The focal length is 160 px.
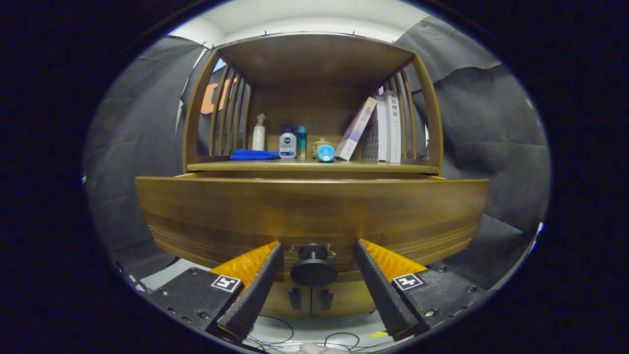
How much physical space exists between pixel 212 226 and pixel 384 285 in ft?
0.54

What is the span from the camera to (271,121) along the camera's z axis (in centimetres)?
55.2

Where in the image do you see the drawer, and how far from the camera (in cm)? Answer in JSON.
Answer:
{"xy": [314, 211], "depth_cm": 13.2}

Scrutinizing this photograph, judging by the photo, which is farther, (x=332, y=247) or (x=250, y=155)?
(x=250, y=155)

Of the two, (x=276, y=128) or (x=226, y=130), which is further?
(x=276, y=128)

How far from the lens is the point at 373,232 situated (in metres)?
0.14

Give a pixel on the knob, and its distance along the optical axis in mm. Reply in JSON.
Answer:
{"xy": [313, 266], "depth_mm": 102}

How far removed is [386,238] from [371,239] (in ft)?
0.06

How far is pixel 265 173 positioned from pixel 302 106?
412 mm

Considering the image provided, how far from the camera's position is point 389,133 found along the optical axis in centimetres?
41.0

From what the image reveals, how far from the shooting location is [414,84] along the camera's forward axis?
2.477ft

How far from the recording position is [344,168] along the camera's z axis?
256 mm

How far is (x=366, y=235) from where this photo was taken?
14.0 cm

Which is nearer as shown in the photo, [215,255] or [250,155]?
[215,255]

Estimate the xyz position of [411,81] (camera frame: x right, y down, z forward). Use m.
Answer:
(0.675, -0.819, 0.772)

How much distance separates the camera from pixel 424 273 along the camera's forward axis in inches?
2.38

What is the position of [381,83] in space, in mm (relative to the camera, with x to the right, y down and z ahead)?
(242, -425, 465)

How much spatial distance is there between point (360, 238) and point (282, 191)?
0.296ft

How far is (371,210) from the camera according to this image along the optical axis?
13.4 cm
